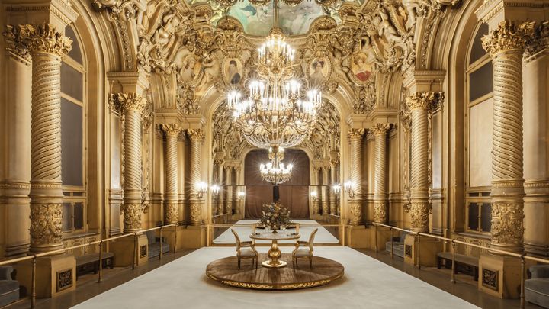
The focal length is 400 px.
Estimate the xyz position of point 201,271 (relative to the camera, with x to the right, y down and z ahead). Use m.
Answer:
(-1.64, 2.65, 9.11)

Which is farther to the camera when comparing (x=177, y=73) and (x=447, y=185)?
(x=177, y=73)

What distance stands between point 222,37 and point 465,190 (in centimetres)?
899

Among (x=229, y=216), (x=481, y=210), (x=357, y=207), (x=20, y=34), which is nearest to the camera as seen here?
(x=20, y=34)

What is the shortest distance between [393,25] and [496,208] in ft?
19.2

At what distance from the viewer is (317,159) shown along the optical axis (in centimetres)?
3116

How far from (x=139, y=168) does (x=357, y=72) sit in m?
8.15

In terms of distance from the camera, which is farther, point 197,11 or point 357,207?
point 357,207

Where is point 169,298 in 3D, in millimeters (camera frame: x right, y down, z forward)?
(-1731, 2380, 6664)

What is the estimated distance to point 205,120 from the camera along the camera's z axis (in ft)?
49.9

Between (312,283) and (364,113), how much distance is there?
8659mm

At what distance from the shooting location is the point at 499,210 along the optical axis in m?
6.32

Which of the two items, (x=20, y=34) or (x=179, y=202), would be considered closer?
(x=20, y=34)

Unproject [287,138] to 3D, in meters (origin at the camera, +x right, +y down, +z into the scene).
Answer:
(0.33, -0.40, 10.05)

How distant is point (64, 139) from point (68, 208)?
1436mm

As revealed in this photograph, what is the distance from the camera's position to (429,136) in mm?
10016

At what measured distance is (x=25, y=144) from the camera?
6664mm

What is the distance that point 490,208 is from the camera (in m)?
8.14

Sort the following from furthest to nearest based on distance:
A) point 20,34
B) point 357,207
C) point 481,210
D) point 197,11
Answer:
point 357,207 > point 197,11 > point 481,210 > point 20,34

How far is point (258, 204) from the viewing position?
33.6 meters

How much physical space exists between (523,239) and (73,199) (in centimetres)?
847

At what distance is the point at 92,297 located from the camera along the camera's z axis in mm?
6582

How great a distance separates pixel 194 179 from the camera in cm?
1459
